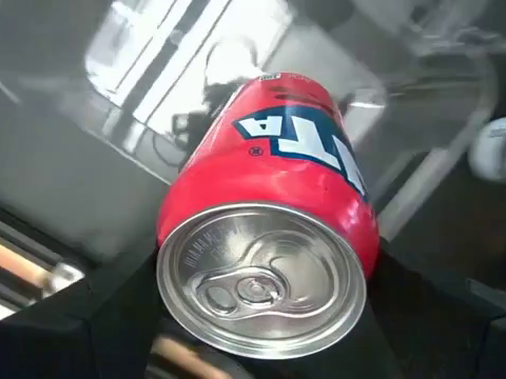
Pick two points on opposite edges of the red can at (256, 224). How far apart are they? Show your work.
True span ≈ 5.9 cm
Edge pixels: (159, 257), (363, 188)
Span in pixels = √((363 - 159)² + (257 - 188)²) = 215 px
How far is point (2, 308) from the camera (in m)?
0.32
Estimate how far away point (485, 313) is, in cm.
6.0
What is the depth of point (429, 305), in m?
0.07
